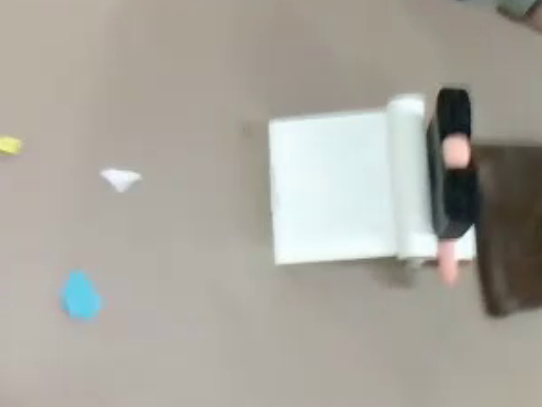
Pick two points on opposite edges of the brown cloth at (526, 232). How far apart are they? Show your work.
Real size ≈ 16.2 cm
Opposite edges: (515, 143), (536, 308)
Size in the image = √((536 - 515)² + (308 - 143)²) = 166 px
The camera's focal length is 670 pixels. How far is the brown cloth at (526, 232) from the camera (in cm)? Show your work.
Depth = focal length · real size / size in the image = 670 · 16.2 / 166 = 65.4 cm
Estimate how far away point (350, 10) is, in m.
0.54
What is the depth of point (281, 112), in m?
0.48
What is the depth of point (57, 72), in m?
0.37
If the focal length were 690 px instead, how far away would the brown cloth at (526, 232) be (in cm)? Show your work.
Depth = focal length · real size / size in the image = 690 · 16.2 / 166 = 67.3 cm
